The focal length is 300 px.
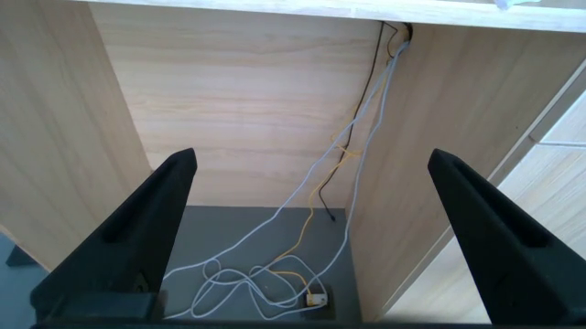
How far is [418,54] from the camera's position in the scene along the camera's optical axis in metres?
0.718

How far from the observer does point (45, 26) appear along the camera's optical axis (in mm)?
618

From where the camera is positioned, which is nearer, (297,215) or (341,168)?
(341,168)

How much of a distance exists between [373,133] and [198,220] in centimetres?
76.0

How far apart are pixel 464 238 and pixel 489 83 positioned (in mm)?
503

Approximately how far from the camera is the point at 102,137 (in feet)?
2.695

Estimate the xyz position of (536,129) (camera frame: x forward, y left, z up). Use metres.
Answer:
(0.417, -0.326, 0.066)

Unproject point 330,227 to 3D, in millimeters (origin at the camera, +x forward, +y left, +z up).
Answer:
(1266, -152, -204)

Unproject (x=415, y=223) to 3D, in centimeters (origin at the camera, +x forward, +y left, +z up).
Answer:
(72.3, -28.3, -10.7)

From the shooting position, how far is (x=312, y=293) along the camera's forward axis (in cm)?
110.7

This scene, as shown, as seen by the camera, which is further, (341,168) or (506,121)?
(341,168)

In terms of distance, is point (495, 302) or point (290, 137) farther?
point (290, 137)

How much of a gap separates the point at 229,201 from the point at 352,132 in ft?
1.942

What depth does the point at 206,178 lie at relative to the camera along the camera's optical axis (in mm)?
1186

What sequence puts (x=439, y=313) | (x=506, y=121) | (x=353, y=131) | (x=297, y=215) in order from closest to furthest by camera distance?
(x=506, y=121), (x=439, y=313), (x=353, y=131), (x=297, y=215)

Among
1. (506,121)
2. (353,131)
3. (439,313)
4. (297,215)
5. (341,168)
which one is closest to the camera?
(506,121)

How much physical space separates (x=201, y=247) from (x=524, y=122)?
107.0 centimetres

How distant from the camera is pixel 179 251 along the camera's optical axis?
117.8 centimetres

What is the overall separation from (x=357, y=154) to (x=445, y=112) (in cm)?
49.1

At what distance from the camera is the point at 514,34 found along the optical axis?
0.451m

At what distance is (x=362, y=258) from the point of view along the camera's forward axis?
108.7cm

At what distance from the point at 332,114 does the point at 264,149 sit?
270 mm

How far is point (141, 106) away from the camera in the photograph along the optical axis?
944 millimetres
